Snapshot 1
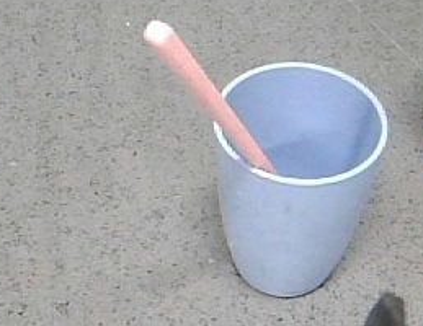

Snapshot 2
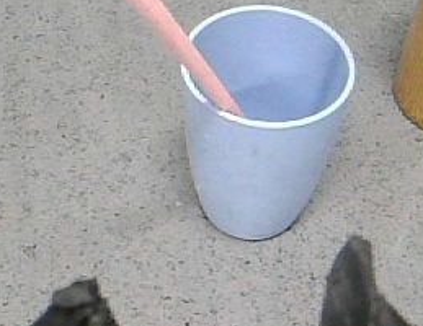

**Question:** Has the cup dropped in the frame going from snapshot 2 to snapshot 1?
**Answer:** Yes

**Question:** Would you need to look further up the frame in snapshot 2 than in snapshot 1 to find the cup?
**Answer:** Yes

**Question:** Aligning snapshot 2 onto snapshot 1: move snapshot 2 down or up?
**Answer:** Down

